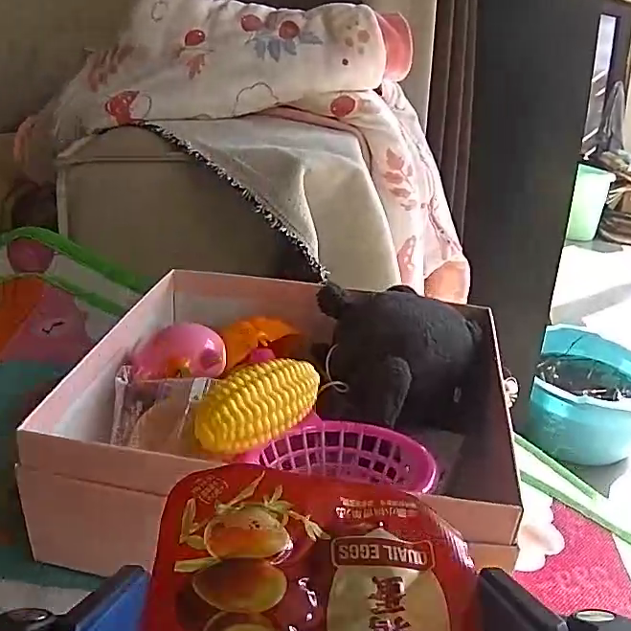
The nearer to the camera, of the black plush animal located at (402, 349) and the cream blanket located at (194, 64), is the black plush animal.
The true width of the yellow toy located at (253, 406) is 3.3 cm.
